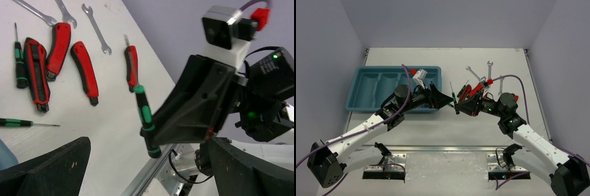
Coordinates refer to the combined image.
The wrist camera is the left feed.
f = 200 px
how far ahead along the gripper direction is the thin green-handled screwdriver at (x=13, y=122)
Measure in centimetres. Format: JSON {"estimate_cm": 11.8}
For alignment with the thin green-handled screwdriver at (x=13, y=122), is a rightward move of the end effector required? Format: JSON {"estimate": false}
